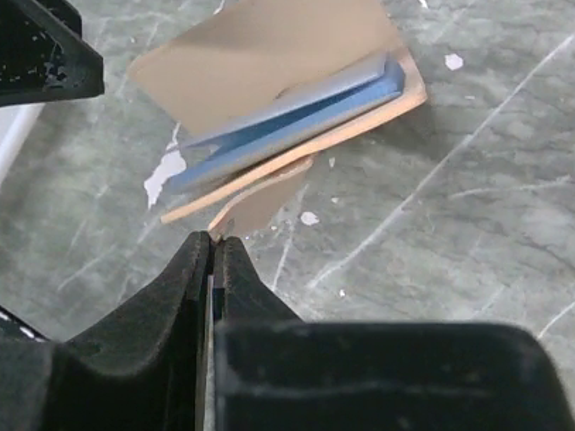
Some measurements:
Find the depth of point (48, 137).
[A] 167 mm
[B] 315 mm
B
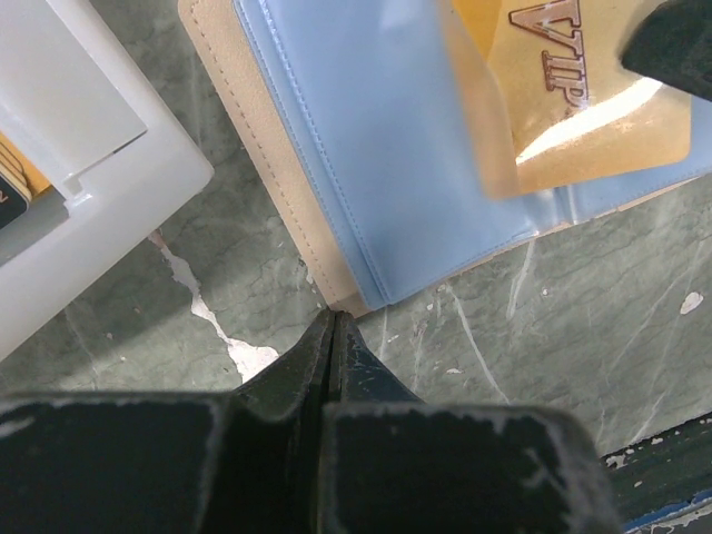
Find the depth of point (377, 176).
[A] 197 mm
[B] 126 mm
B
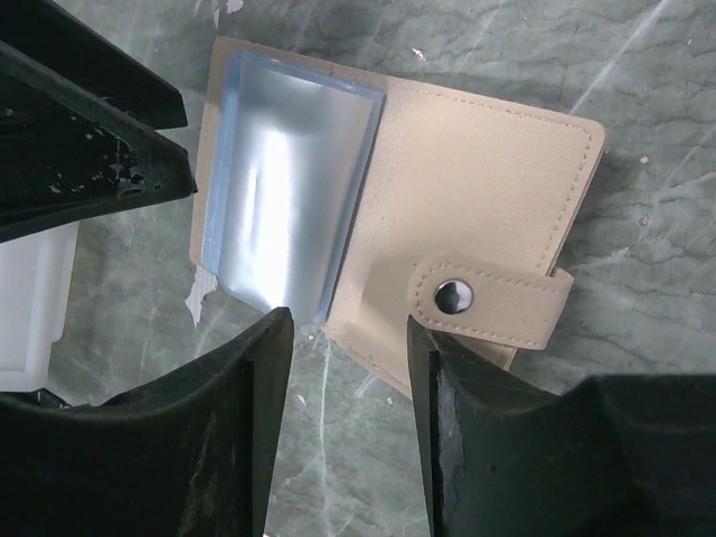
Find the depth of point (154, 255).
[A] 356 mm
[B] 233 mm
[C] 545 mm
B
